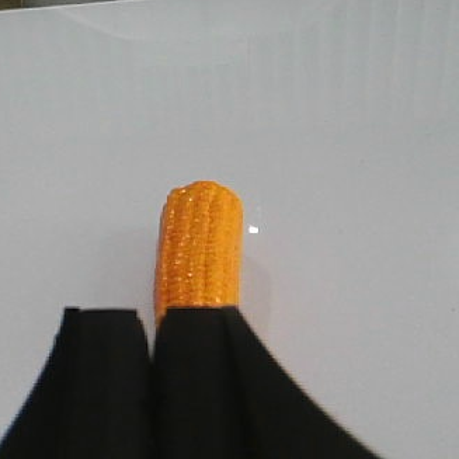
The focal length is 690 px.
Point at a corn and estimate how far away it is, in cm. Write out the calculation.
Position in the image: (198, 251)
Edge pixels: (159, 250), (240, 255)
Size in the image = √((240 − 159)² + (255 − 250)²) = 81 px
Actual size ≈ 4.1 cm
Depth = focal length × actual size / size in the image = 690 × 4.1 / 81 = 34.9 cm
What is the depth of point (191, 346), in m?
0.10
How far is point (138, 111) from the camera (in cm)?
59.3
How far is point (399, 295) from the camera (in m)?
0.36
